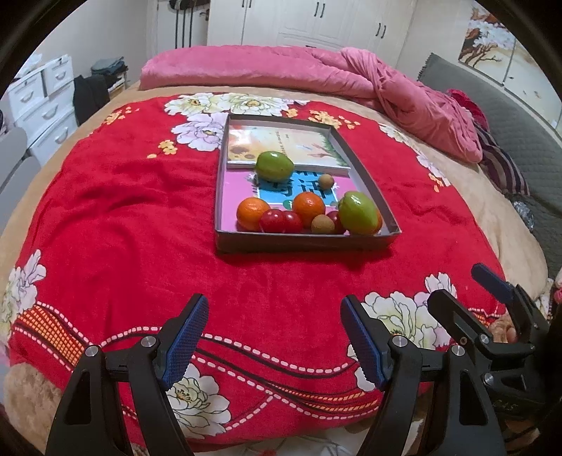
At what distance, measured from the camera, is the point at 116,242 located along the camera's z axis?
0.20m

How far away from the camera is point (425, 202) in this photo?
1.126 ft

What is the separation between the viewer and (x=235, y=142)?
339 millimetres

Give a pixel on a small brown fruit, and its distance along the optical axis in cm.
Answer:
(322,225), 22.3 cm

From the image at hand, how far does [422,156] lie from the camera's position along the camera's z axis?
0.47m

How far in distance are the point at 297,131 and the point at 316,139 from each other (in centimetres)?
4.3

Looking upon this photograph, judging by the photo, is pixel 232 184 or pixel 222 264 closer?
pixel 222 264

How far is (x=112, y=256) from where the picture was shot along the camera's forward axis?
0.19 meters

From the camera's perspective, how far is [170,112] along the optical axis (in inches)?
15.17

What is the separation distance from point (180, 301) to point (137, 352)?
4.92 inches

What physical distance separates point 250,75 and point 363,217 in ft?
2.21

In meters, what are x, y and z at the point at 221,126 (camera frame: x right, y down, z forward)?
(-0.112, -0.230, 0.384)

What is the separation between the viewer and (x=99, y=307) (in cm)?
15.9

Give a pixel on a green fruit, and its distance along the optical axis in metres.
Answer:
[357,212], 0.211 metres

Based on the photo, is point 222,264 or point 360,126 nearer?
point 222,264

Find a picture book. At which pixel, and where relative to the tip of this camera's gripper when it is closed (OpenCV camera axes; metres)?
(281, 144), offset (0.008, -0.205, 0.229)

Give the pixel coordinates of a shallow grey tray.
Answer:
(305,243)

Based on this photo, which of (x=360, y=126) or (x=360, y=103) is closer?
(x=360, y=126)

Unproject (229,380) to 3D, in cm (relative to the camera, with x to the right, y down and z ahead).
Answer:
(-4.1, 12.1, 15.6)

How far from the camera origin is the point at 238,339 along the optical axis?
0.575 feet

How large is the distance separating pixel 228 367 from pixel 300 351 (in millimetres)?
67
